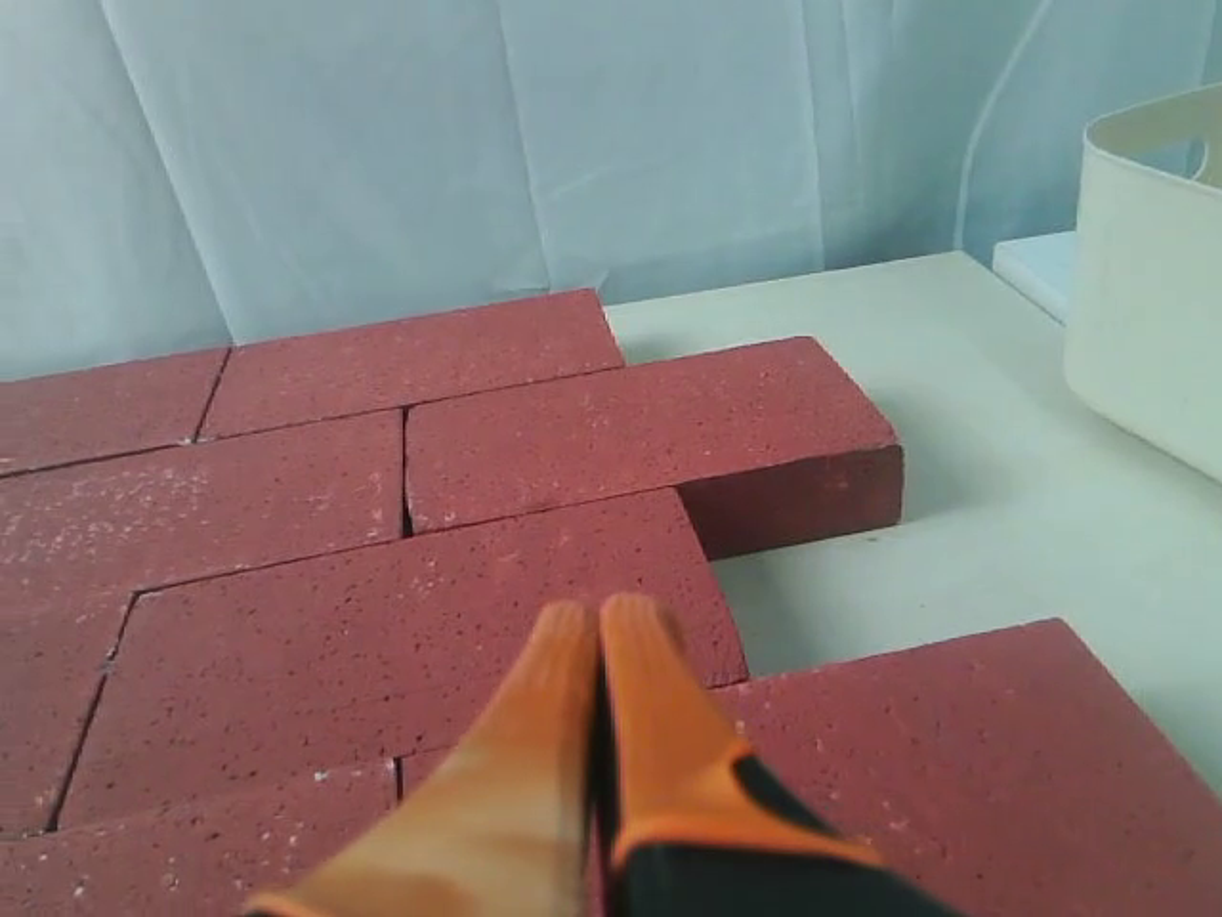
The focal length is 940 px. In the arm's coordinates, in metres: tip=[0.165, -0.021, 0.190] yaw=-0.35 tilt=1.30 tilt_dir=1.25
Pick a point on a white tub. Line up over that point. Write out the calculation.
White tub: pixel (1156, 268)
Spot straight below the gripper: below the image
Error right in the image ~ 0.241 m
Error up in the image ~ 0.313 m
Image right, in the arm's axes = (cos(yaw), sin(yaw)) = (cos(-0.35), sin(-0.35)) = (0.939, -0.343)
Image up, in the arm's axes = (-sin(yaw), cos(yaw)) = (0.343, 0.939)
Move = error right * image right + error up * image up = 0.241 * (0.939, -0.343) + 0.313 * (0.343, 0.939) = (0.334, 0.211) m
Goal = tip + move = (0.165, -0.021) + (0.334, 0.211) = (0.499, 0.190) m
Length of the move = sqrt(0.334**2 + 0.211**2) = 0.395 m
Lined up before moving (within 0.02 m)? 0.395 >= 0.02, so no
